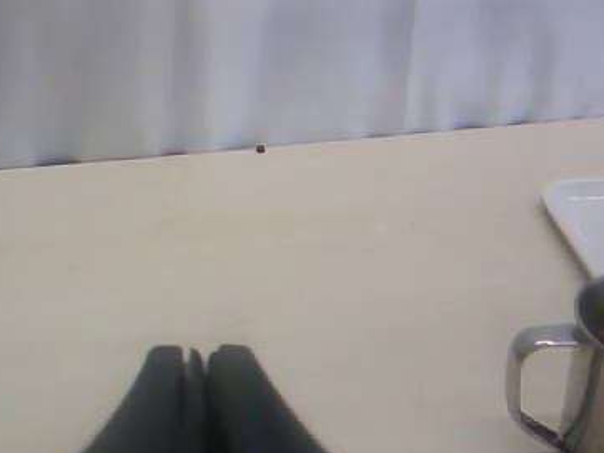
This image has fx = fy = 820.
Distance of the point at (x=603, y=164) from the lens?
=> It's roughly 0.650 m from the lens.
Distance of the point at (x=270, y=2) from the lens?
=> It's roughly 0.621 m from the lens.
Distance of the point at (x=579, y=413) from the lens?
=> It's roughly 0.355 m from the lens.
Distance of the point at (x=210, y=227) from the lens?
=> It's roughly 0.570 m from the lens.
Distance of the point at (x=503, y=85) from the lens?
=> It's roughly 0.698 m from the lens.
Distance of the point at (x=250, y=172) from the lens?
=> It's roughly 0.645 m from the lens.
